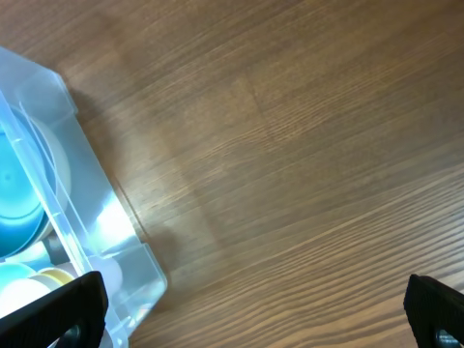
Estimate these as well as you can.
Prompt: What horizontal-and-vertical displacement aligns the gripper with the container near (20,87) in m?
Response: left 0.271, then up 0.015

